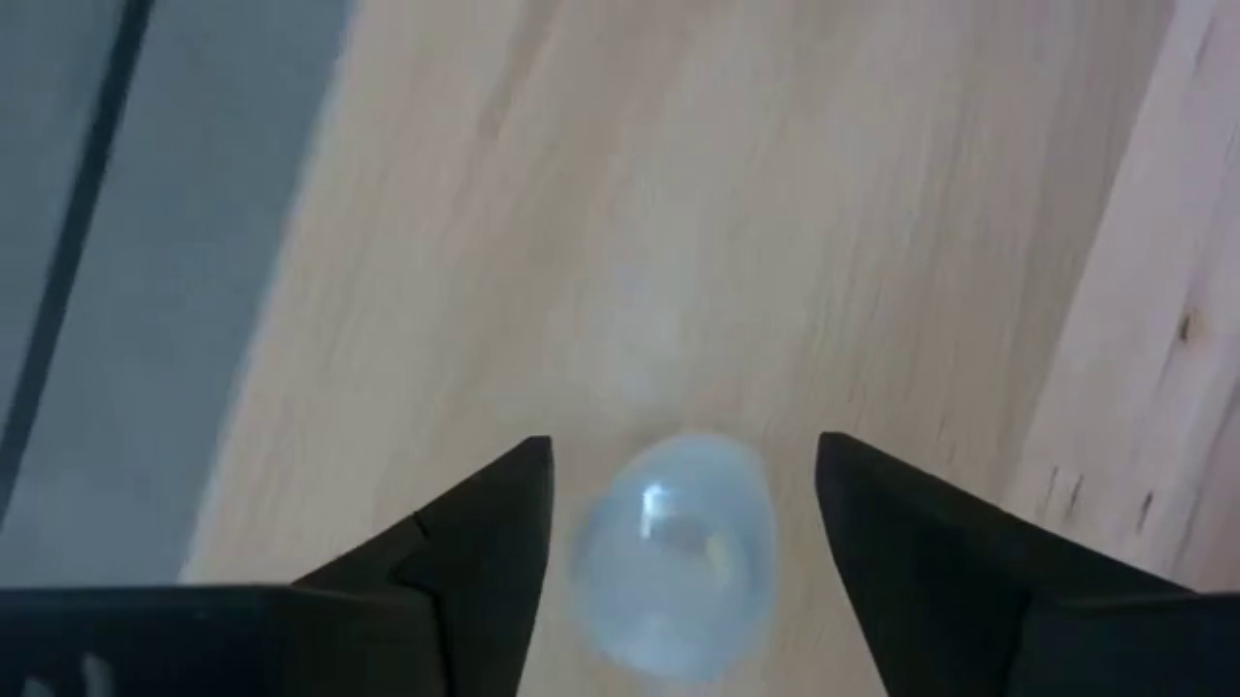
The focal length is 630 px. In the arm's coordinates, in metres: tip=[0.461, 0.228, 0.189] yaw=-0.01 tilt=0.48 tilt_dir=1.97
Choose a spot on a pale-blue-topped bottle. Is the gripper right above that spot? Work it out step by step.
Pale-blue-topped bottle: pixel (677, 554)
Going straight down, the gripper lands at: (702, 451)
Gap right in the picture ≈ -0.006 m
Gap up in the picture ≈ -0.024 m
Picture right, in the arm's axes = (cos(yaw), sin(yaw)) = (cos(-0.01), sin(-0.01)) = (1.000, -0.010)
Picture up, in the arm's axes = (-sin(yaw), cos(yaw)) = (0.010, 1.000)
Move = gap right × picture right + gap up × picture up = -0.006 × (1.000, -0.010) + (-0.024) × (0.010, 1.000) = (-0.006, -0.024) m
Goal = tip + move = (0.461, 0.228) + (-0.006, -0.024) = (0.455, 0.204) m
Distance to move = √((-0.006)² + (-0.024)²) = 0.025 m
Lined up (within 0.02 m)? 0.025 ≥ 0.02, so no
